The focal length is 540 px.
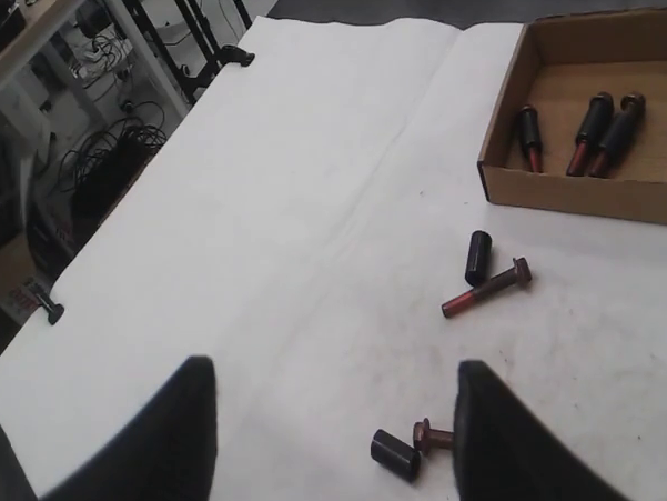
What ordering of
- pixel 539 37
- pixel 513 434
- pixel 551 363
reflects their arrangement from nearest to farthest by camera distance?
pixel 513 434
pixel 551 363
pixel 539 37

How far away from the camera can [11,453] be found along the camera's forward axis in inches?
19.58

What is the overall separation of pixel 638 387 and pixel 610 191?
123 mm

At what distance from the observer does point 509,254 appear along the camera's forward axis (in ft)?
1.276

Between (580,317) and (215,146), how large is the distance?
43.9cm

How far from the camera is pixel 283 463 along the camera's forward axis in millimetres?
382

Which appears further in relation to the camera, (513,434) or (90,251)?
(90,251)

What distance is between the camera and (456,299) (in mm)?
384

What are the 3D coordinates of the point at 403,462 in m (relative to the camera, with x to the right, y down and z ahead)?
(0.042, 0.128, 0.337)

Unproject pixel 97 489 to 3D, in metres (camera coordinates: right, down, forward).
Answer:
(-0.033, 0.033, 0.079)

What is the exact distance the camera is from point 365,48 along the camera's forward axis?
2.019ft

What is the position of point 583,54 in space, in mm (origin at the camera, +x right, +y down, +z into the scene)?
(215, -168, 464)

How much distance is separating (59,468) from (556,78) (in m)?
0.534

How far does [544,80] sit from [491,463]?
0.452m

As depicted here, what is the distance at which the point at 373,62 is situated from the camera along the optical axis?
59.5 cm

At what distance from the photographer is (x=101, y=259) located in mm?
599

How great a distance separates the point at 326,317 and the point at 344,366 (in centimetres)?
4.6

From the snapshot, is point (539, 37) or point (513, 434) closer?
point (513, 434)

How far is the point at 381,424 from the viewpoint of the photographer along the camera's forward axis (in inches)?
14.34

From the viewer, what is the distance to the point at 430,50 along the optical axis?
0.567 m

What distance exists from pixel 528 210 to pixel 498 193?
0.083 feet

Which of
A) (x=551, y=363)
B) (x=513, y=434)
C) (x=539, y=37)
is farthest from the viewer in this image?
(x=539, y=37)

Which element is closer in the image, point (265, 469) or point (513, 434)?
point (513, 434)
